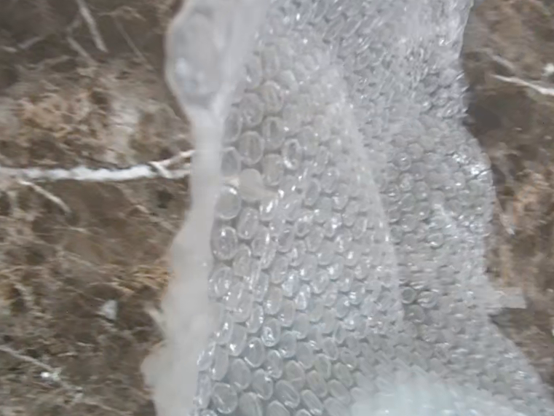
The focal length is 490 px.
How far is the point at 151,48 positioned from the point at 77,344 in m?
0.137

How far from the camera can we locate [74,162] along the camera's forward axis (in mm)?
212

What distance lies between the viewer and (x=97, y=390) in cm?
20.4

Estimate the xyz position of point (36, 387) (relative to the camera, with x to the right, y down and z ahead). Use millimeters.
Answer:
(-104, 73, 191)

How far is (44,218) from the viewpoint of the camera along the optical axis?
0.202 m

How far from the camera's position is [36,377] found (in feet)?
0.630

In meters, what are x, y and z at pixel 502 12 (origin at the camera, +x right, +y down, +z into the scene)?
(0.134, -0.112, 0.352)

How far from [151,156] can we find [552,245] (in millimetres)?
256

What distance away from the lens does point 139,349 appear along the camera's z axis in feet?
0.707

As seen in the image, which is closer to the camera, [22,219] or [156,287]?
[22,219]

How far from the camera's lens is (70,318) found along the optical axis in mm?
202

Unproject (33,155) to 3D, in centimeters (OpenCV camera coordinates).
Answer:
(-11.0, -2.2, 20.4)

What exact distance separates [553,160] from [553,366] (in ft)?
0.390

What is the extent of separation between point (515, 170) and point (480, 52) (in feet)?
0.231

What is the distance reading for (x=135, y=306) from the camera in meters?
0.217

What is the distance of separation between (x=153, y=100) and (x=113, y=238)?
6.7 centimetres

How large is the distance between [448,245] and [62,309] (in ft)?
0.680

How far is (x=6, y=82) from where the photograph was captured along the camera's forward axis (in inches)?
7.95

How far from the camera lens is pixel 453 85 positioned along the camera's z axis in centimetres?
32.3
